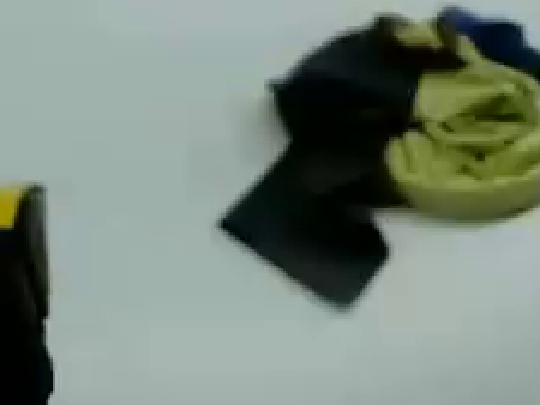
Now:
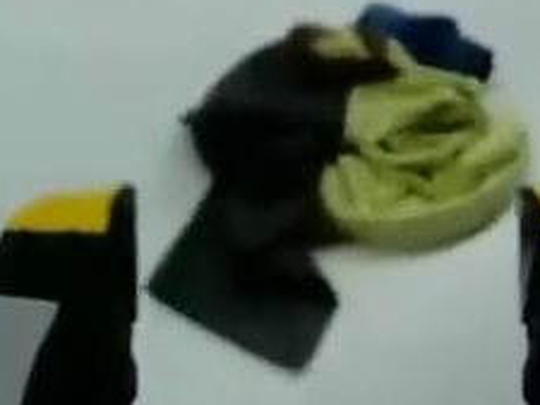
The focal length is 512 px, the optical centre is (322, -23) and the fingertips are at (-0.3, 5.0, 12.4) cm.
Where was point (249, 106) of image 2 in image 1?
[336, 77]
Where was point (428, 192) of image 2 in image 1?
[480, 171]
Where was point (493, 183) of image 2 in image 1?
[539, 170]
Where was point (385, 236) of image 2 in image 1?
[437, 204]
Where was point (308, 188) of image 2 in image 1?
[376, 154]
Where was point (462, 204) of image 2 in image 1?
[509, 185]
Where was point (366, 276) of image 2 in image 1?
[415, 237]
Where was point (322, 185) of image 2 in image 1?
[387, 154]
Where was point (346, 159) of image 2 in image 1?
[411, 134]
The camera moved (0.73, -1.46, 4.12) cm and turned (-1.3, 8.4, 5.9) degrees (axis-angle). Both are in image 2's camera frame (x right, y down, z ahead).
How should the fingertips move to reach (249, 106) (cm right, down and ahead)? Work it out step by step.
In image 1: (336, 77)
Lens distortion: too large to triangulate
Depth by eye ≈ 27.2 cm
Right of the camera ≈ -4.0 cm
Down from the camera ≈ 7.1 cm
From the fingertips = (right, down, depth) − fingertips = (-4.0, 7.1, 27.2) − (-0.3, 5.0, 12.4) = (-3.7, 2.1, 14.8) cm
Would the fingertips close on that exact spot? no
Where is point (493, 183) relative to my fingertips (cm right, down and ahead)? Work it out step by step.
In image 1: (539, 170)
Lens distortion: large, but it mostly cancels out here
Corrected for the turn = (539, 170) rotated by (1.3, -8.4, -5.9) degrees = (471, 129)
Shift in y = 129 − 183 = -54 px
Pixels from centre = 129 − (-23) = 152 px
Depth = (focal length × move down − pixels from centre × move ahead) ÷ shift = (512 × (-1.46) − 152 × 4.12) ÷ (-54) = (-747.52 − 626.24) ÷ (-54) = -1373.76 ÷ (-54) = 25.4 cm
Right of the camera ≈ 9.4 cm
Down from the camera ≈ 11.4 cm
From the fingertips = (right, down, depth) − fingertips = (9.4, 11.4, 25.4) − (-0.3, 5.0, 12.4) = (9.7, 6.4, 13.0) cm
Would the fingertips close on that exact spot? no
